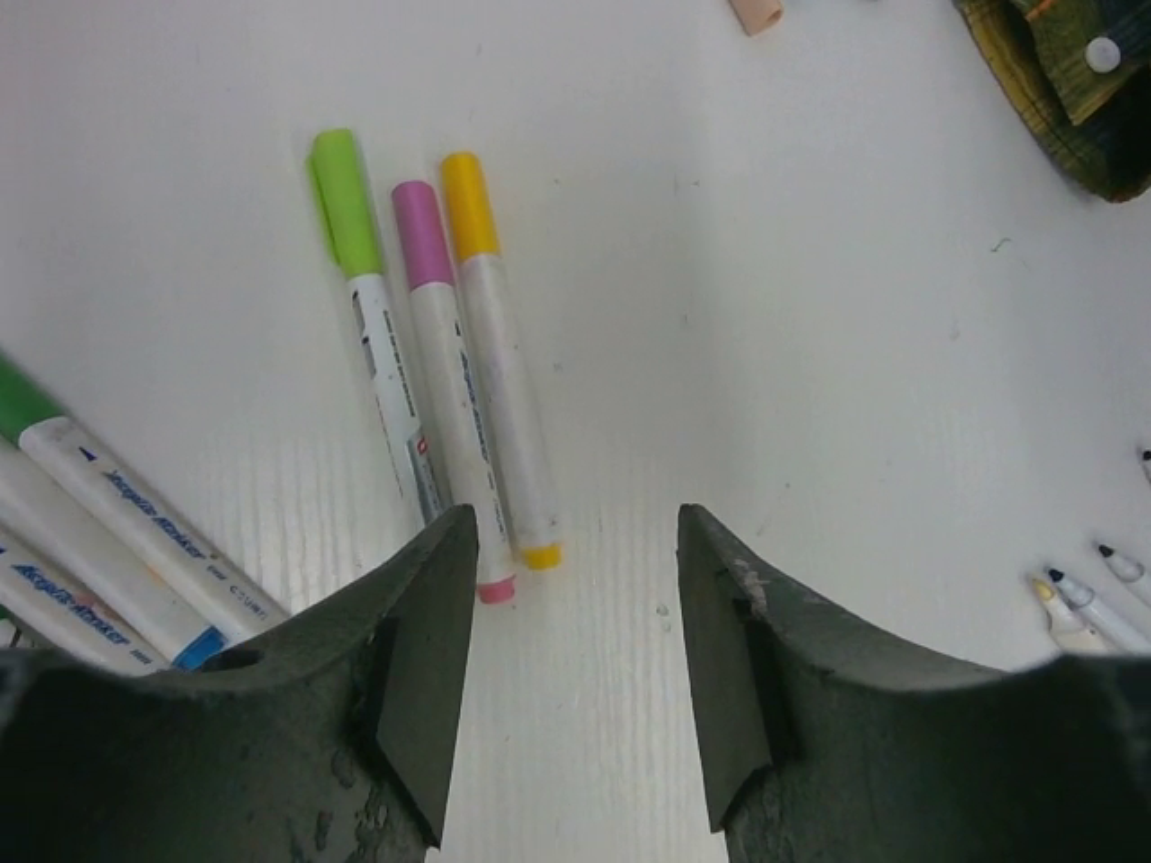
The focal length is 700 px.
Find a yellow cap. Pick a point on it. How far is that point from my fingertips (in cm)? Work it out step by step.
Where the fingertips would meet: at (575, 521), depth ≈ 14.9 cm
Yellow cap: at (468, 180), depth ≈ 20.2 cm
Forward = object depth - fingertip depth = 20.2 - 14.9 = 5.3 cm
Right of the fingertips ≈ -3.2 cm
Down from the fingertips ≈ -9.1 cm
Straight-line distance = √(forward² + right² + down²) = √(5.3² + (-3.2)² + (-9.1)²) = 11.0 cm
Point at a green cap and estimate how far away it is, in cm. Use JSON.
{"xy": [342, 178], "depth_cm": 19.4}
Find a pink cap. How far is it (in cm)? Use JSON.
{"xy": [418, 211], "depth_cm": 19.9}
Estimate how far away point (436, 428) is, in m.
0.20
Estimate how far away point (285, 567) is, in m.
0.19
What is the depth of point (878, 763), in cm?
5.2
